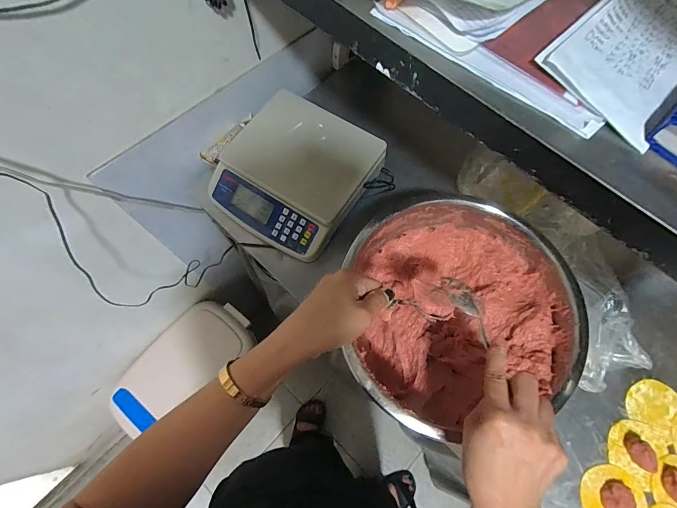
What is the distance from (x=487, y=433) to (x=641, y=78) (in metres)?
0.312

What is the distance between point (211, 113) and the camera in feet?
1.817

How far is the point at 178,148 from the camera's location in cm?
55.2

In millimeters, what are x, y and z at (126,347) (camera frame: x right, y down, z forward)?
(-508, 227, 820)

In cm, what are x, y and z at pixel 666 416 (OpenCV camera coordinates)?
(45.4, 22.5, 45.8)

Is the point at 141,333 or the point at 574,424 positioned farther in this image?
the point at 141,333

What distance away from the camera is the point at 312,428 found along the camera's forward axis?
1.166 meters

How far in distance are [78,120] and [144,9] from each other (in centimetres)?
16.6

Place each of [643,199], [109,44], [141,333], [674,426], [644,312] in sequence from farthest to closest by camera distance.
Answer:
[141,333], [644,312], [674,426], [109,44], [643,199]

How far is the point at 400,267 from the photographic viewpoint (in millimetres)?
488

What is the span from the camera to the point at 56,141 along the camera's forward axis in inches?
17.83

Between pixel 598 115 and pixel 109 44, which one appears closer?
pixel 598 115

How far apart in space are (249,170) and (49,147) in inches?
10.01

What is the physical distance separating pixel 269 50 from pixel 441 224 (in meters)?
0.387

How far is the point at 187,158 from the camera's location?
1.890 ft

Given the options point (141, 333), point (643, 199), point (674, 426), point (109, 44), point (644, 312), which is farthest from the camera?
point (141, 333)

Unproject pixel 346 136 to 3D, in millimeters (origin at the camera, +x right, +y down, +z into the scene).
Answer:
(14, -186, 540)

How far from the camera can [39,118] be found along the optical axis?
0.423 metres

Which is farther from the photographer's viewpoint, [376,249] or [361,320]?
[376,249]

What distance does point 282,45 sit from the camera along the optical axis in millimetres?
555

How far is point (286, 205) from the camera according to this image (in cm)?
52.6

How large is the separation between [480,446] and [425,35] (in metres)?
0.346

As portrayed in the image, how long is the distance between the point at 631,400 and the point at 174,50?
0.785 m
